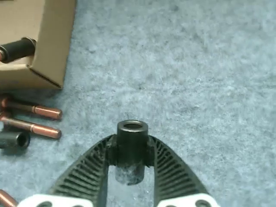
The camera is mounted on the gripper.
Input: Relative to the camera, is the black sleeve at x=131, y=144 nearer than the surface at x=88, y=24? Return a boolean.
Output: true
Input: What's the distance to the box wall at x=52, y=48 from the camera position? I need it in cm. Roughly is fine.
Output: 19 centimetres
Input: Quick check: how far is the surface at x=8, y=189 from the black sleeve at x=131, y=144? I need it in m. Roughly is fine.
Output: 0.17 metres
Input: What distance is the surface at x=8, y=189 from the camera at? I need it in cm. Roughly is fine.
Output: 19 centimetres
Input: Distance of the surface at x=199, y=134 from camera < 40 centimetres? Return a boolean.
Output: true
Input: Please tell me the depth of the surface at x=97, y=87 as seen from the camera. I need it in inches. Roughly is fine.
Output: 8 inches
